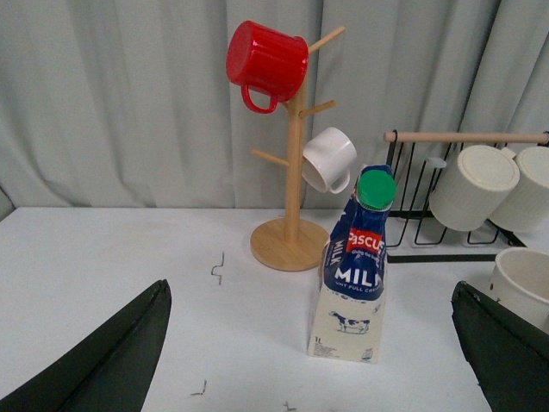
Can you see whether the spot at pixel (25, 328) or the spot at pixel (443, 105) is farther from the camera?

the spot at pixel (443, 105)

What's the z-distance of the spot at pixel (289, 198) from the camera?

about 49 centimetres

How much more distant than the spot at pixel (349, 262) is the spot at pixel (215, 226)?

about 29 centimetres

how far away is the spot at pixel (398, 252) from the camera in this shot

about 52 centimetres

